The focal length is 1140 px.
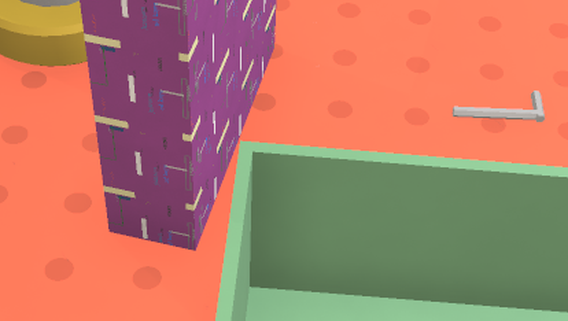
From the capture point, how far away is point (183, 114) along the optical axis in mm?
610

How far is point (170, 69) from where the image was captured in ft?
1.93

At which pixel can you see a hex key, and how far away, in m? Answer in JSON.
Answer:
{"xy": [505, 113], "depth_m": 0.779}

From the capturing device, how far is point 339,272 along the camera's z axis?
0.66 meters

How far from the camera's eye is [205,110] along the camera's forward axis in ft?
2.10

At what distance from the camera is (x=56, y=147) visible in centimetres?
74.9

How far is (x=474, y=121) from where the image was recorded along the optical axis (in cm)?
78.1

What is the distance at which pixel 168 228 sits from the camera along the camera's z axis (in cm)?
68.5
